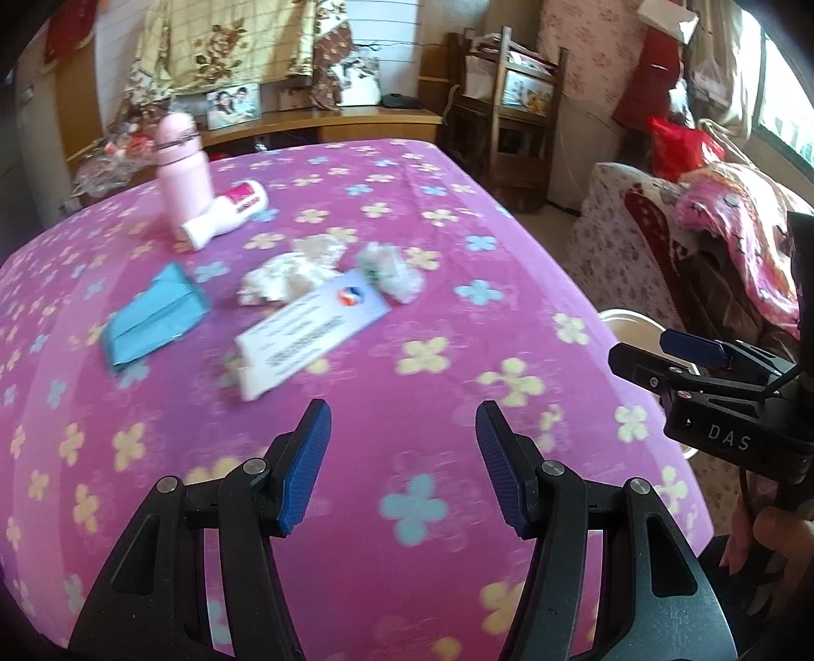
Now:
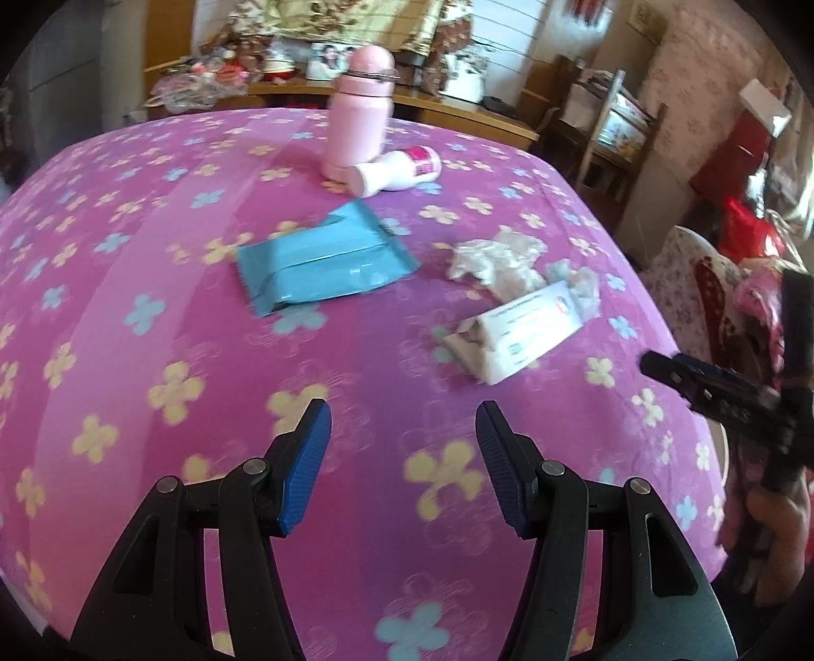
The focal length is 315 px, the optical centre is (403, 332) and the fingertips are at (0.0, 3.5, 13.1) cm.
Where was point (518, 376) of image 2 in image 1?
[292, 386]
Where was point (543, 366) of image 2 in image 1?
[333, 368]
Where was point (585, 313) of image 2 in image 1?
[399, 294]
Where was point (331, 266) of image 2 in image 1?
[147, 326]
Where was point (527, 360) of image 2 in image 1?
[295, 367]
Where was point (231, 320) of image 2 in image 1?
[98, 385]
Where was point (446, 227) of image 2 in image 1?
[267, 251]
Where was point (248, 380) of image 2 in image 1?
[104, 427]
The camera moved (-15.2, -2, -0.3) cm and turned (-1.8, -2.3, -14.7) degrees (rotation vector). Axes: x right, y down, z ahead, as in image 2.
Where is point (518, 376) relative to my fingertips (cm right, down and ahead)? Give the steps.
Same point in image 1: (292, 386)
Lens distortion: small
Corrected for the turn = (292, 386) rotated by (1.8, 2.3, 14.7) degrees = (298, 348)
Shift in x = 298 − 518 = -220 px
Pixels from centre = 298 − 403 = -105 px
Depth = (focal length × move right − pixels from centre × move ahead) ÷ shift = (315 × (-15.2) − (-105) × (-0.3)) ÷ (-220) = (-4788 − 31.5) ÷ (-220) = -4819.5 ÷ (-220) = 21.9 cm
Right of the camera ≈ 8.5 cm
Down from the camera ≈ 3.2 cm
From the fingertips = (right, down, depth) − fingertips = (8.5, 3.2, 21.9) − (0.0, 3.5, 13.1) = (8.5, -0.3, 8.8) cm
Between the fingers? no
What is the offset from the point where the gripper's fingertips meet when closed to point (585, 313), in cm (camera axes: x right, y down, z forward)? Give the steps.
Same point in image 1: (399, 294)
Lens distortion: too large to triangulate
Estimated depth ≈ 25.9 cm
Right of the camera ≈ 17.1 cm
Down from the camera ≈ -1.8 cm
From the fingertips = (right, down, depth) − fingertips = (17.1, -1.8, 25.9) − (0.0, 3.5, 13.1) = (17.1, -5.3, 12.8) cm
Between the fingers? no
